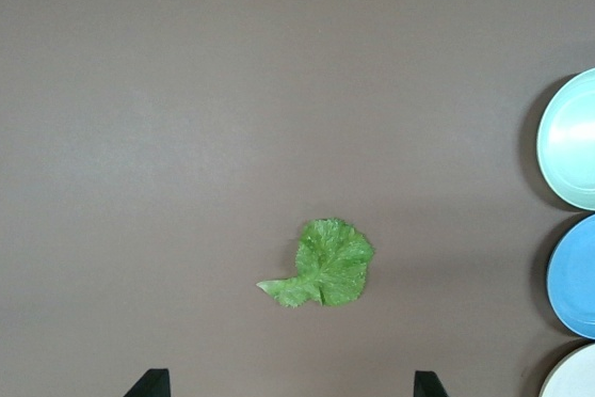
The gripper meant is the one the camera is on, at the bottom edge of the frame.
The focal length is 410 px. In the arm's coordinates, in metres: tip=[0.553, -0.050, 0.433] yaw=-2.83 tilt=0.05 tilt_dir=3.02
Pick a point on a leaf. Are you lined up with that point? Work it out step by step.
Leaf: pixel (331, 263)
Spot straight below the gripper: (297, 248)
Offset right in the picture ≈ 0.048 m
Offset up in the picture ≈ -0.021 m
Picture right, in the arm's axes = (cos(yaw), sin(yaw)) = (cos(-2.83), sin(-2.83)) = (-0.952, -0.307)
Picture up, in the arm's axes = (-sin(yaw), cos(yaw)) = (0.307, -0.952)
Move = offset right × picture right + offset up × picture up = 0.048 × (-0.952, -0.307) + (-0.021) × (0.307, -0.952) = (-0.052, 0.005) m
Target = tip + move = (0.553, -0.050) + (-0.052, 0.005) = (0.501, -0.045) m
Length of the move = √((-0.052)² + 0.005²) = 0.052 m
Lined up (within 0.02 m)? 0.052 ≥ 0.02, so no
